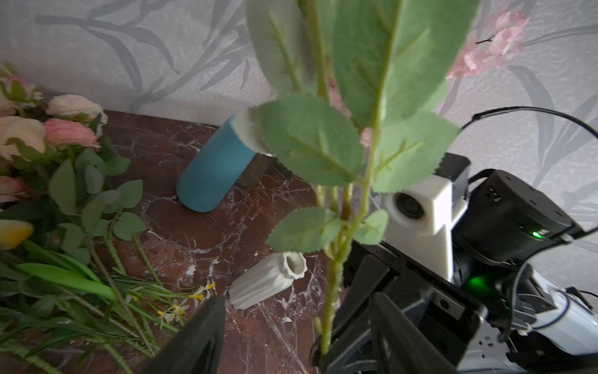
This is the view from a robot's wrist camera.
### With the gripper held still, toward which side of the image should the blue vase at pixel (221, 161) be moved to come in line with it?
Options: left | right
right

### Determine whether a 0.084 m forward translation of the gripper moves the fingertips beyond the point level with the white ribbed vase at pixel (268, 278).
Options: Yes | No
No

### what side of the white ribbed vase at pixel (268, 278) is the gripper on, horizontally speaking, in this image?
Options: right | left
right

